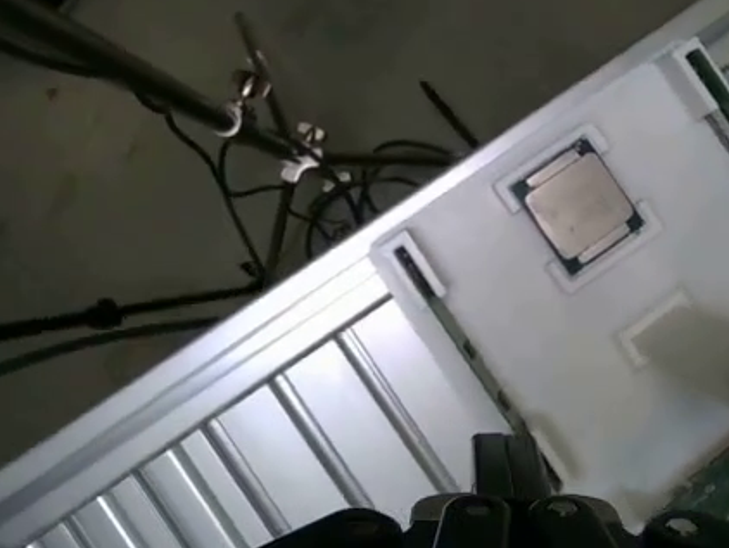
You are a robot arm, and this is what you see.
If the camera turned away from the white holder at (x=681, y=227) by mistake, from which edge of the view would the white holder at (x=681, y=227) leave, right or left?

right

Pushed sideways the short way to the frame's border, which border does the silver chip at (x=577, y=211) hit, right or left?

right

